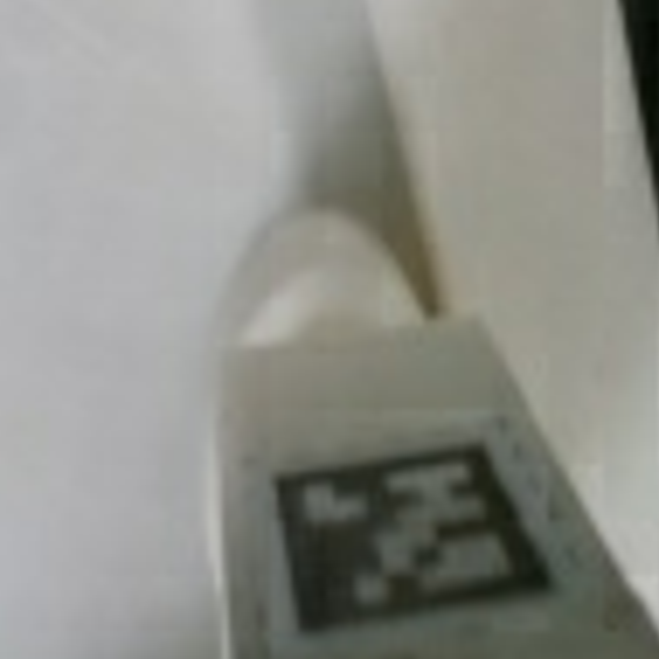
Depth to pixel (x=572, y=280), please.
About 13.7 centimetres.
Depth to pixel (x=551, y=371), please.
About 13.9 centimetres.
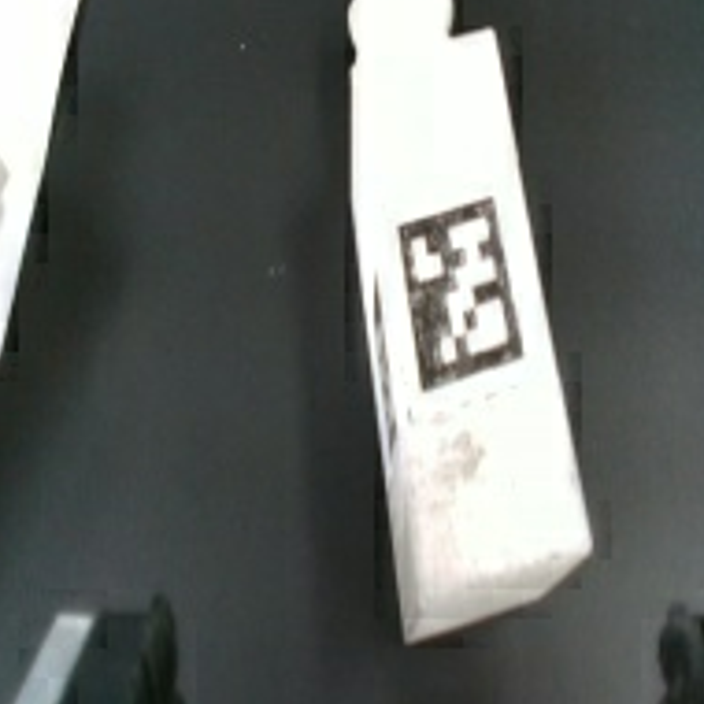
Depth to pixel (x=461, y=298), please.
About 10.8 centimetres.
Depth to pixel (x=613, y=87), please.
About 15.6 centimetres.
